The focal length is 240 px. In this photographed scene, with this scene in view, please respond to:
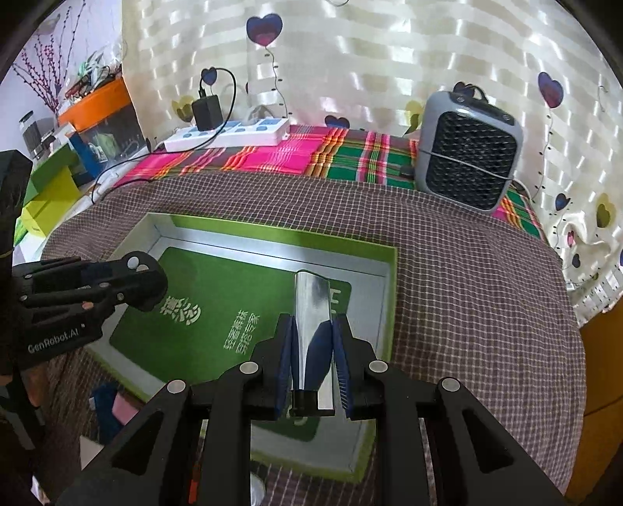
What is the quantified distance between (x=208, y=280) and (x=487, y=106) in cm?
31.5

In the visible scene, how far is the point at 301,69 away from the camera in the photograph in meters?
0.311

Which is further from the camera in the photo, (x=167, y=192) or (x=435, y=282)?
(x=167, y=192)

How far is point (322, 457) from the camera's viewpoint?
0.106 meters

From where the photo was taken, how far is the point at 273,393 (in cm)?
6.7

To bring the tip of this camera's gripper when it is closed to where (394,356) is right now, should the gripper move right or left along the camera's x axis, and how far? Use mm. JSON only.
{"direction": "right", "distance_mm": 56}

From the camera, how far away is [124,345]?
0.148 m

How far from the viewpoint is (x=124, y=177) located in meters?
0.357

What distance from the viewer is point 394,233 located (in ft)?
0.716

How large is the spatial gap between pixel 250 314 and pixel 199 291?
0.051 m

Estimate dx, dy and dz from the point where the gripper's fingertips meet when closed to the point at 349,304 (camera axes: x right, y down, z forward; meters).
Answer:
(0.028, -0.005, 0.041)

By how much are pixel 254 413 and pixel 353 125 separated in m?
0.447

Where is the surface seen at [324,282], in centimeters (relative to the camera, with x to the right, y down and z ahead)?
(0.8, 1.2, 13.5)

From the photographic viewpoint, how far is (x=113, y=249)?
220 mm

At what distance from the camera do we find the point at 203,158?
1.154 feet

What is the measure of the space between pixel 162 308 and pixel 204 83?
483 mm

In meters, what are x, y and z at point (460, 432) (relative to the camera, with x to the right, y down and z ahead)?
(0.041, 0.046, 0.042)

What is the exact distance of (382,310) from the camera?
16.3 centimetres

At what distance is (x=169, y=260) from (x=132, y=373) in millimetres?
114

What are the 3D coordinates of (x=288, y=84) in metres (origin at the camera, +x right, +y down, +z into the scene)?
(-0.039, -0.316, 0.342)

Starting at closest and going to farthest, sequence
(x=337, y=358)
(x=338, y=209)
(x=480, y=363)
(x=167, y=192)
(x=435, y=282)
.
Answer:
(x=337, y=358) < (x=480, y=363) < (x=435, y=282) < (x=338, y=209) < (x=167, y=192)

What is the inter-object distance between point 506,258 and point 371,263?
0.168 m

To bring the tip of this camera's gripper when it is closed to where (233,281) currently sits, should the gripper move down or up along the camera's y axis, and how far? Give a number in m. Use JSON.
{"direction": "up", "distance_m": 0.020}

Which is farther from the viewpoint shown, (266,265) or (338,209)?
(338,209)

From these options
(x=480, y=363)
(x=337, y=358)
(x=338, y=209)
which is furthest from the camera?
(x=338, y=209)

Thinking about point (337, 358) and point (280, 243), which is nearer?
point (337, 358)

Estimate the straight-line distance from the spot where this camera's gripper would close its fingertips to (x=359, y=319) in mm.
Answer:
48
